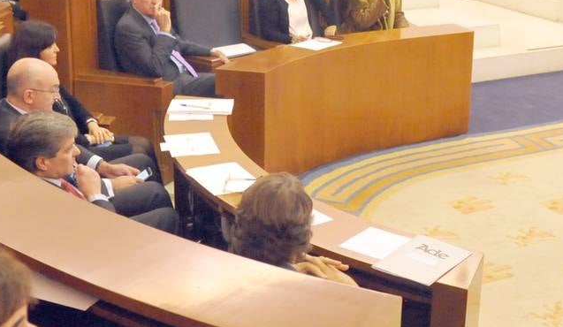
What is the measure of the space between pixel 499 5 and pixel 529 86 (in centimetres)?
219

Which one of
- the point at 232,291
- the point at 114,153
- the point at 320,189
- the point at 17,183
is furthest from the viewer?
the point at 320,189

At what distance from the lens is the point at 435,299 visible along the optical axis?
2.51 metres

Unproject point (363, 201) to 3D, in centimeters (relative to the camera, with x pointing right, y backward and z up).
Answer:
(41, -485, -19)

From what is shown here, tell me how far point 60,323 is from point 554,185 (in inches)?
142

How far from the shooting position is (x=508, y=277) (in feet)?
13.4

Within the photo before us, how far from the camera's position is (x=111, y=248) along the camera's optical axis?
1.92 meters

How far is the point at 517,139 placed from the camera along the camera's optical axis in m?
5.82

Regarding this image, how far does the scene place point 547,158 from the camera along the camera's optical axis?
5469 millimetres

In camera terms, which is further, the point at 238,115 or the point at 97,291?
the point at 238,115

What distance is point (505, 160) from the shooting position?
545cm

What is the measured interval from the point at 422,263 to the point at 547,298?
1.56 m

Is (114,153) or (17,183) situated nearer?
(17,183)

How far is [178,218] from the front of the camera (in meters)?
3.55

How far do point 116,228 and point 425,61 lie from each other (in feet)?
12.5

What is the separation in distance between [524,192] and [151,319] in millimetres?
3569

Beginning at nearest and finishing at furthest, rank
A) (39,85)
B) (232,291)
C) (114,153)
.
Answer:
(232,291)
(39,85)
(114,153)

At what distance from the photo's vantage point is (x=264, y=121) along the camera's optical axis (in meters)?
4.69

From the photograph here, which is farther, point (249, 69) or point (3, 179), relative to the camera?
point (249, 69)

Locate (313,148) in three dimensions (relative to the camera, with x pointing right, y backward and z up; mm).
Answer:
(169, -5200, 82)

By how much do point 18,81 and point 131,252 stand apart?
1730mm

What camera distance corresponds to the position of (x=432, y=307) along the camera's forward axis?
2533mm

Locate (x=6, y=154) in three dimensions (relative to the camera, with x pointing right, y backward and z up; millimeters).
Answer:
(-812, -2952, 28)
